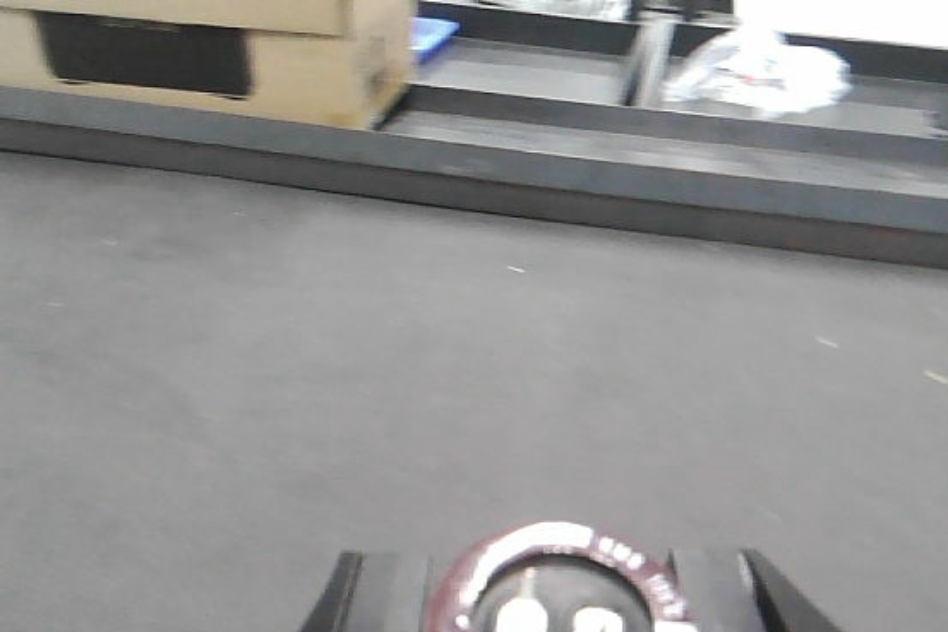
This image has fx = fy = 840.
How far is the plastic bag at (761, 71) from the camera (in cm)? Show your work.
True size ≈ 29.4 cm
Endpoints: (688, 58), (849, 87)
Apparent size = √((849 − 688)² + (87 − 58)²) = 164 px
Depth = focal length × true size / apparent size = 840 × 29.4 / 164 = 150.6 cm
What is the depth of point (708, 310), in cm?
79.8
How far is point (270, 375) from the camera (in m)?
0.680
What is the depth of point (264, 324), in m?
0.738
